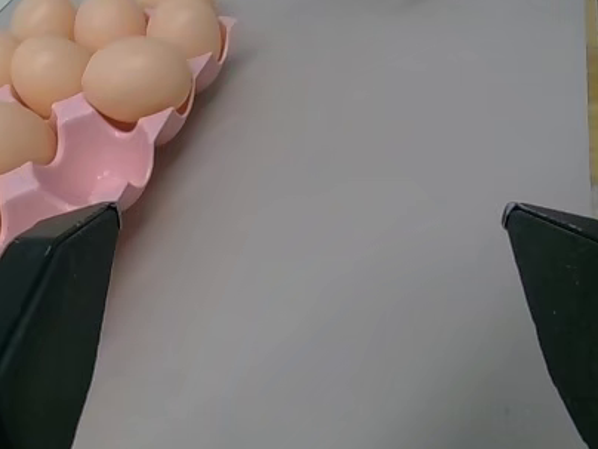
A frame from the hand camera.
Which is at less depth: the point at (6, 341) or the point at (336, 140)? The point at (6, 341)
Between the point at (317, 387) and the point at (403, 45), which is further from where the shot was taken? The point at (403, 45)
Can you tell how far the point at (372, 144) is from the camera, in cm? 26.5 centimeters
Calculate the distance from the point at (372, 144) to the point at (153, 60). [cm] 10.3 centimeters
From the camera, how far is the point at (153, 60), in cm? 24.3 centimeters
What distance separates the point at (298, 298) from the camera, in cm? 21.8 centimeters
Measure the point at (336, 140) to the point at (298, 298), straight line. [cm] 8.6 centimeters
